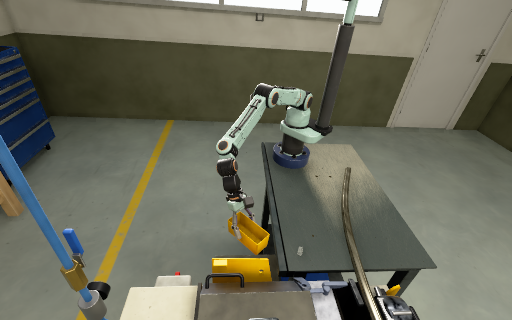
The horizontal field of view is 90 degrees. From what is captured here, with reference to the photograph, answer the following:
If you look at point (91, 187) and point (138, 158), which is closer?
point (91, 187)

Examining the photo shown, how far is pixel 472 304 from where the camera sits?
1605mm

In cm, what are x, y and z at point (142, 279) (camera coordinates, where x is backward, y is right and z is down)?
(-158.1, -69.8, 73.5)

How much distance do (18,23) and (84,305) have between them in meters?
3.329

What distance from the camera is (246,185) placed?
7.783ft

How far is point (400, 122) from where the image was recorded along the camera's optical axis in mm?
3595

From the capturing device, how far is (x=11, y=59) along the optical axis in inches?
78.79

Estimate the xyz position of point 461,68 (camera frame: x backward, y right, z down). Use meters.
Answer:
(-3.205, 2.564, -1.142)

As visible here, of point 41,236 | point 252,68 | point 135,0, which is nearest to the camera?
point 41,236

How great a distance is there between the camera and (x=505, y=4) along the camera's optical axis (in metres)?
2.820

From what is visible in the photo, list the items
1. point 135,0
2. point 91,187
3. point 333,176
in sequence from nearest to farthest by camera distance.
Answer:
point 333,176 < point 91,187 < point 135,0

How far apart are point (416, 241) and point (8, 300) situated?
2060 mm

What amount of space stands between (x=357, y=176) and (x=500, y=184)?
2.618 m

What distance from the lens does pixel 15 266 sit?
1589mm

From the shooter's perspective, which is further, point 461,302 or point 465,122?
point 465,122

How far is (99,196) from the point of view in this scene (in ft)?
6.965

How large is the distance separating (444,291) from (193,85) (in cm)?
298.5

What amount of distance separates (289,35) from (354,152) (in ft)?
6.721

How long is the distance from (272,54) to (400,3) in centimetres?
144.3

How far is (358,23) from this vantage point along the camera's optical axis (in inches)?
111.16

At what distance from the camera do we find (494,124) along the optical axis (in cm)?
349.7

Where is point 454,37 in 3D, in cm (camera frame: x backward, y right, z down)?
(-298.4, 230.5, -142.3)

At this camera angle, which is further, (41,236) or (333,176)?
(41,236)
